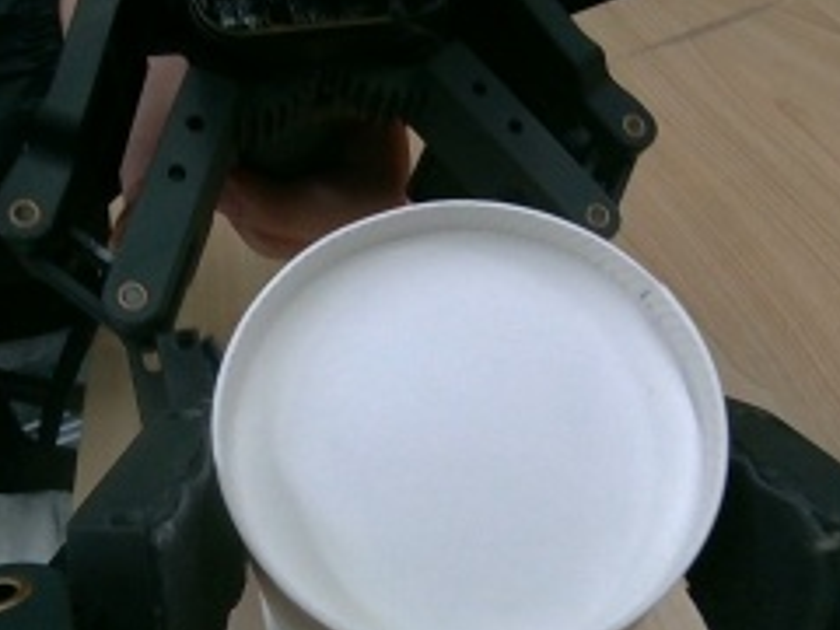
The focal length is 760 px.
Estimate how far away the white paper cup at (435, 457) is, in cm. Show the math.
Physical span ≈ 4.9 cm
Edges: (250, 312), (638, 617)
Span in pixels = √((638 − 250)² + (617 − 312)²) = 494 px
Distance from the camera = focal length × physical span / span in pixels = 760 × 4.9 / 494 = 7.5 cm
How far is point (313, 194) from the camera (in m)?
0.196
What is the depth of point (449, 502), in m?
0.076
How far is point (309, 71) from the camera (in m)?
0.149
